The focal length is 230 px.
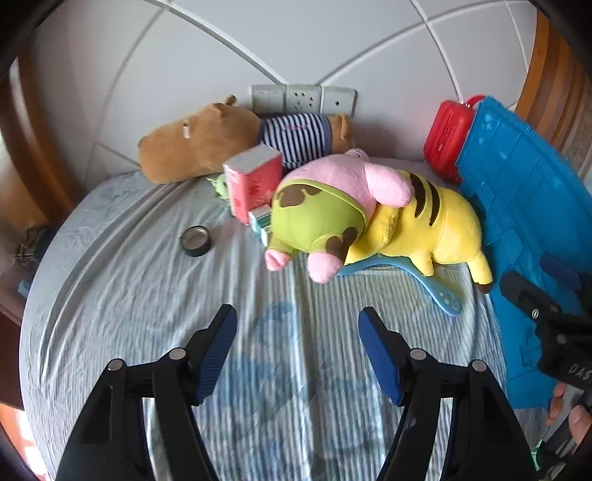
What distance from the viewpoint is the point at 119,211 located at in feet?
1.348

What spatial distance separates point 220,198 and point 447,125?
58.5 cm

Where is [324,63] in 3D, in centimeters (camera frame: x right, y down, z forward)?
(6.7, -42.3, 38.5)

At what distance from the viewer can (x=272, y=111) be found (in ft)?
1.538

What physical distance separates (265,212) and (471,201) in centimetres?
41.3

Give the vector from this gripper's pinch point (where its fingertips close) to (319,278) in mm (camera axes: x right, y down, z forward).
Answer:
(28, -2, 129)

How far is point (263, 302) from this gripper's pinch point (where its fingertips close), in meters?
0.197

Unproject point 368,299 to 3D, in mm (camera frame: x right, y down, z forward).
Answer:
(110, 76, 326)

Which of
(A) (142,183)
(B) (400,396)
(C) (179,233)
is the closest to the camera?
(B) (400,396)

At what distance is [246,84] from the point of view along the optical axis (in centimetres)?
41.0

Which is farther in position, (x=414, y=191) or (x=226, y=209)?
(x=226, y=209)

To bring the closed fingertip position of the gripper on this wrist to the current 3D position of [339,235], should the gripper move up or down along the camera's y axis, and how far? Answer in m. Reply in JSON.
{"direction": "up", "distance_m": 0.051}

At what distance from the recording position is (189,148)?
0.374 m

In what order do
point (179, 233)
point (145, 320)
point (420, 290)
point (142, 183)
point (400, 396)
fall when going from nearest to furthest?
point (400, 396), point (145, 320), point (420, 290), point (179, 233), point (142, 183)

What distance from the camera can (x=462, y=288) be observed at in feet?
1.113

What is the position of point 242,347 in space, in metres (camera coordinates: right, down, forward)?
(-0.071, 0.131, 0.277)

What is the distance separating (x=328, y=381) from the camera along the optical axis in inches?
10.08

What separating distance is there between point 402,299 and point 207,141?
1.439ft

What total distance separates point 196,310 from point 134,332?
0.115 m

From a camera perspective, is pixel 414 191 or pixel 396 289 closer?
pixel 414 191

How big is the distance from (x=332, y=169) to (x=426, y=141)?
50.2cm

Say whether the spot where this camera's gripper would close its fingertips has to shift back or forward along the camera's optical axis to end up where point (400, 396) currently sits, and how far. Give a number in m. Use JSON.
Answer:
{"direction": "back", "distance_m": 0.077}

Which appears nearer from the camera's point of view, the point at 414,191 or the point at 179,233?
the point at 414,191

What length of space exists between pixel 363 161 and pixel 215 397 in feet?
1.208

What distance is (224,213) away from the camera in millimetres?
413

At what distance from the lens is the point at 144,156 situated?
1.268 feet

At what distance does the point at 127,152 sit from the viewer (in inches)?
18.60
